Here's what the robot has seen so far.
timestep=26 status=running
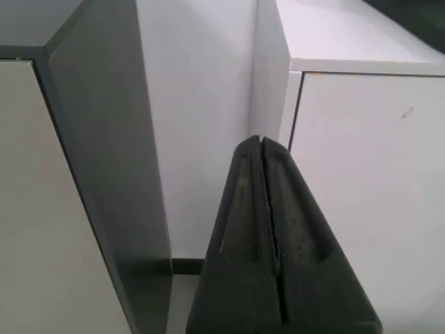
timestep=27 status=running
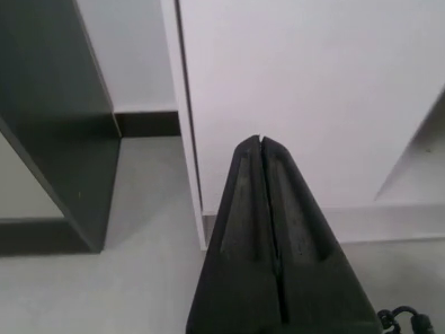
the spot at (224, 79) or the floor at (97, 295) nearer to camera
The spot at (224, 79)
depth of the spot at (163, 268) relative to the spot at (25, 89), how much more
19.4 centimetres
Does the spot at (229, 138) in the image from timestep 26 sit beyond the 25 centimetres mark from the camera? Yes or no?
Yes
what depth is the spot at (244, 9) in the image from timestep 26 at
45.3 centimetres
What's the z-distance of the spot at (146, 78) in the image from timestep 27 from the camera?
59.1 centimetres
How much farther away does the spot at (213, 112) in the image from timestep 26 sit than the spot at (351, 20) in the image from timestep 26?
29.9 centimetres
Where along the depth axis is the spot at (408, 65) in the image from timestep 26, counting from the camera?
22.1 centimetres
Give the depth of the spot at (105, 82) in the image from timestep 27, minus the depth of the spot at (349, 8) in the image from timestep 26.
31.9 centimetres
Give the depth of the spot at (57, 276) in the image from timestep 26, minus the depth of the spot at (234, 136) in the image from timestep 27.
5.5 centimetres
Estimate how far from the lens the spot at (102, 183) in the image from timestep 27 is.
57.5 centimetres
